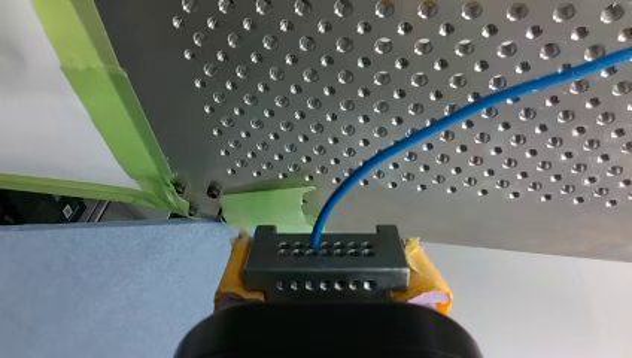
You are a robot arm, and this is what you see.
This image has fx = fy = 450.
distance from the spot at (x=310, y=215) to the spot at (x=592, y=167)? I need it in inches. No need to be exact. 8
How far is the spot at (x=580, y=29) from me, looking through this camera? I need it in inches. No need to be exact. 8
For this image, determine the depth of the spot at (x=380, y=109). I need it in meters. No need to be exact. 0.27
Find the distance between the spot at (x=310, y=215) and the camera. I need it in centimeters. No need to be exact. 37
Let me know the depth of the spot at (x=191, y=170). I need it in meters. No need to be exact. 0.35
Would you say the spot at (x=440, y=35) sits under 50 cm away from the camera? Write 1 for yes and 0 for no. 1
